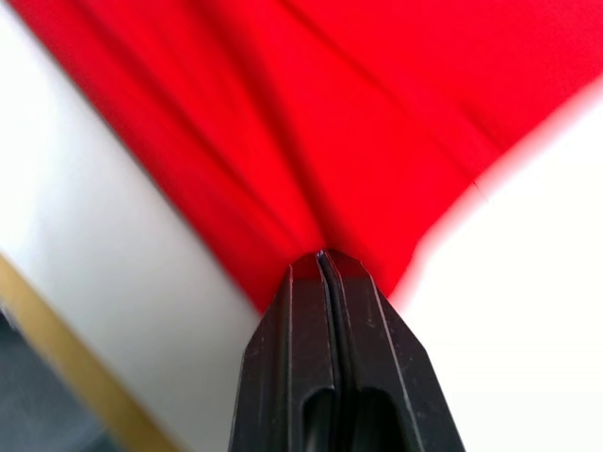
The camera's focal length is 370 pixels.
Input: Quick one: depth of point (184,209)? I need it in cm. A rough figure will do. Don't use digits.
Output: Ten centimetres
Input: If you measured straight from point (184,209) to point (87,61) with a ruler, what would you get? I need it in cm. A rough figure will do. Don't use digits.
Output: Five centimetres
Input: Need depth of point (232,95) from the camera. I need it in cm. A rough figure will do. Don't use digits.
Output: Ten centimetres
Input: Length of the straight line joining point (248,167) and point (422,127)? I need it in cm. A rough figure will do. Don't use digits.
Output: Five centimetres
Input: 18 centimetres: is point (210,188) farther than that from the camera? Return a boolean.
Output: False
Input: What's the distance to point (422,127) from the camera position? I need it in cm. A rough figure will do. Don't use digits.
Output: Ten centimetres
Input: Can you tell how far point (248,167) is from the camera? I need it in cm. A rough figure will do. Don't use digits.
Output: Nine centimetres
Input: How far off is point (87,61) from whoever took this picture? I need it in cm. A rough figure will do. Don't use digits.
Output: Eleven centimetres
